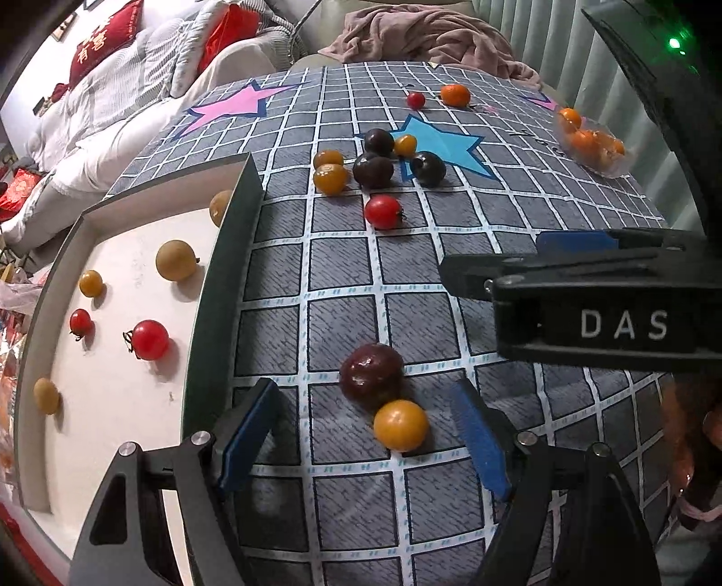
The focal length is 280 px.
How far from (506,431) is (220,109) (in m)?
0.494

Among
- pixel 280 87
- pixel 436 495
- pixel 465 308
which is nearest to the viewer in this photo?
pixel 436 495

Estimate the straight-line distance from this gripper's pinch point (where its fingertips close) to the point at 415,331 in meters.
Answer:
0.035

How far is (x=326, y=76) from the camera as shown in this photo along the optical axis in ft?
1.142

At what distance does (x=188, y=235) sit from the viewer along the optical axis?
16.5 cm

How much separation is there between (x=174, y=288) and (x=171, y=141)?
0.289 metres

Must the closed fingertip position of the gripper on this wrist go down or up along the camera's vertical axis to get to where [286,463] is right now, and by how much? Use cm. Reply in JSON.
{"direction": "down", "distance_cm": 3.3}

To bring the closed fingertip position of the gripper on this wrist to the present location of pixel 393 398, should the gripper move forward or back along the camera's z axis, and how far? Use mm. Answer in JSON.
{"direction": "back", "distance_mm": 22}

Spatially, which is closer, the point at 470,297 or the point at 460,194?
the point at 470,297

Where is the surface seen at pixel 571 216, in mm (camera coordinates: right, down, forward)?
(176, -78, 179)

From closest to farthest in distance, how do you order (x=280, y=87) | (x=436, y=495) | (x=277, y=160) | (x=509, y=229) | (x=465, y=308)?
(x=436, y=495), (x=465, y=308), (x=509, y=229), (x=277, y=160), (x=280, y=87)

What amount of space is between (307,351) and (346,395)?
0.033 m

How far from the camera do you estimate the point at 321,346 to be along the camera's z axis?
0.426 ft

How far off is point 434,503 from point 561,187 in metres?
0.275

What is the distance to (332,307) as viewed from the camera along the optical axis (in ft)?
0.458

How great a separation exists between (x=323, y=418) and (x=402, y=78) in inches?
19.43

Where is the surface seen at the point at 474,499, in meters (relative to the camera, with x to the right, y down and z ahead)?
(0.048, 0.084, 0.094)

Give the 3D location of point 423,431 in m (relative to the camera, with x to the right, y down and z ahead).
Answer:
(0.023, 0.048, 0.099)

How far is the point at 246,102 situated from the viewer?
1.006ft

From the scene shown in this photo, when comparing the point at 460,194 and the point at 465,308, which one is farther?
the point at 460,194

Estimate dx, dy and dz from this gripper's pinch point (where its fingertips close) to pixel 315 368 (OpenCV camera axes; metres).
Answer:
(-0.022, -0.007, -0.006)

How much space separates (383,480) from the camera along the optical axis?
0.101 metres

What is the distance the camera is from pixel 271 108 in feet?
0.913

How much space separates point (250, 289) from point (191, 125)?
351 mm

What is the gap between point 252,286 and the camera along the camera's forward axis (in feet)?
0.482

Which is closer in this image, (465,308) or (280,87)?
(465,308)

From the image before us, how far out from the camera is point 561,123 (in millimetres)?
216
